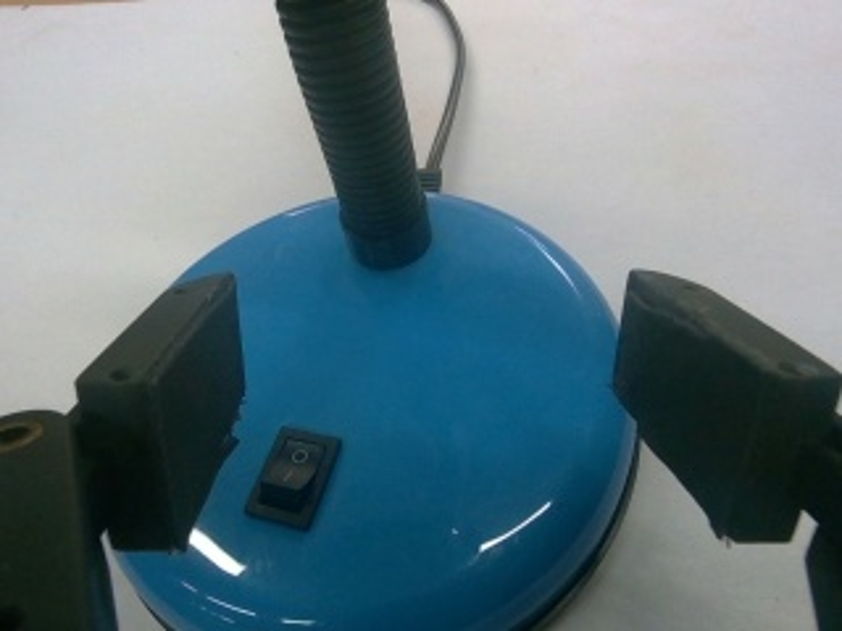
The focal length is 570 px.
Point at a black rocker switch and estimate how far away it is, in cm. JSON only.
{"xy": [298, 466], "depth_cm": 12.1}
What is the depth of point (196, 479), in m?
0.081
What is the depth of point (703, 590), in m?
0.120
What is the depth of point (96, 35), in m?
0.364
